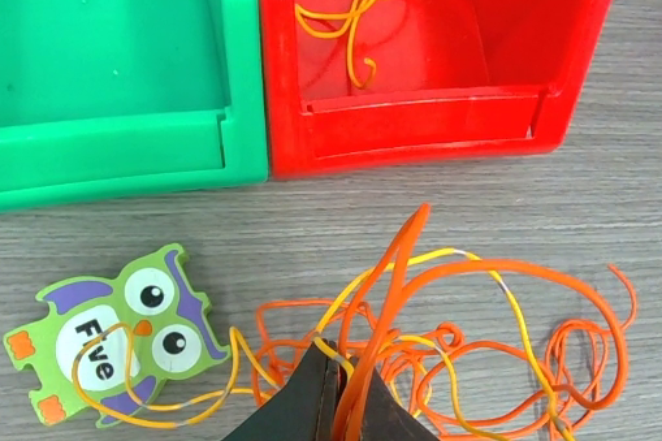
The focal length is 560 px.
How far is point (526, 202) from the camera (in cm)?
25.8
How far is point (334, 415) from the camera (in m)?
0.101
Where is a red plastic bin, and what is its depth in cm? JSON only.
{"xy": [479, 50], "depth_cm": 26.0}
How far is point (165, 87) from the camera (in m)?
0.230
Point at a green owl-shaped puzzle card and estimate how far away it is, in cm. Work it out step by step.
Pixel: (146, 305)
Endpoints: (38, 374), (207, 296)
Size in the image = √((207 - 38)² + (374 - 296)²) = 186 px
Actual size ≈ 6.4 cm
Depth = focal length · actual size / size in the image = 560 · 6.4 / 186 = 19.3 cm
